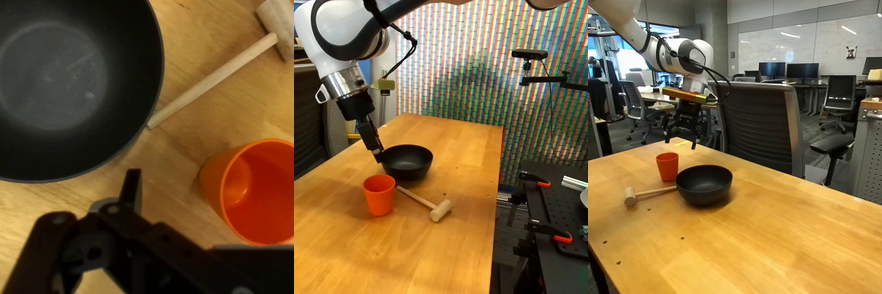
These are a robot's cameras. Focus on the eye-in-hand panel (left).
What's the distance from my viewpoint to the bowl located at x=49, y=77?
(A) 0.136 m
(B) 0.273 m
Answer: (B)
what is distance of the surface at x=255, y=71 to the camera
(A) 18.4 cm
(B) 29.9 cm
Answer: (B)
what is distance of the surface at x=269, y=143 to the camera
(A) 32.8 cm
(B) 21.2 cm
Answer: (B)
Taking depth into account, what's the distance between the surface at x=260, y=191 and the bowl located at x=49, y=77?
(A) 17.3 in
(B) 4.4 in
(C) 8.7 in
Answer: (C)
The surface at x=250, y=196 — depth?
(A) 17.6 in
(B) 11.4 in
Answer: (B)
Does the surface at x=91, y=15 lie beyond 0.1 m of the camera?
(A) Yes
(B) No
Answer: (A)
